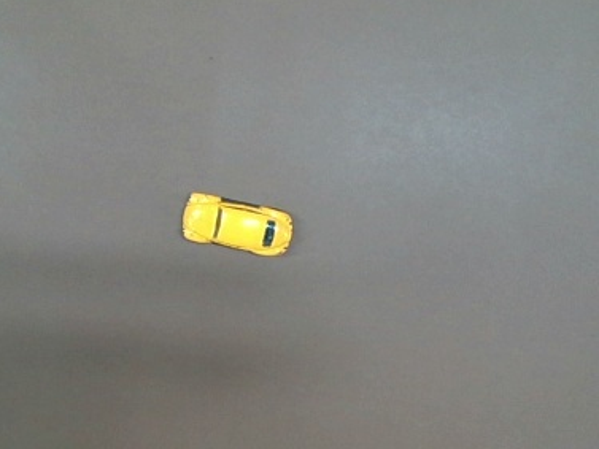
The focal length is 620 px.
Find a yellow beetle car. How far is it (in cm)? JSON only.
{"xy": [259, 230], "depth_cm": 59.1}
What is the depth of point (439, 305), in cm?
62.6
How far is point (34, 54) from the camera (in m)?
0.605
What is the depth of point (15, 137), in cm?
61.7
